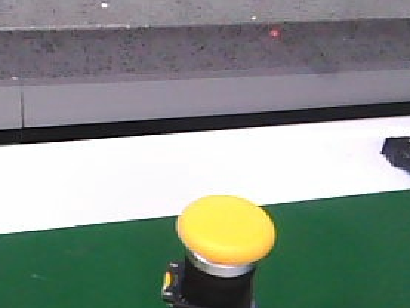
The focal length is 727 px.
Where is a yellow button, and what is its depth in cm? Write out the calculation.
Position in the image: (227, 228)
Endpoints: (176, 231), (276, 231)
Size in the image = 276 - 176 = 100 px
True size ~ 3.9 cm
Distance = focal length * true size / size in the image = 727 * 3.9 / 100 = 28.4 cm
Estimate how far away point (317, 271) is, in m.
0.379
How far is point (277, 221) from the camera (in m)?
0.407
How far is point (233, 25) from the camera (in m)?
0.532
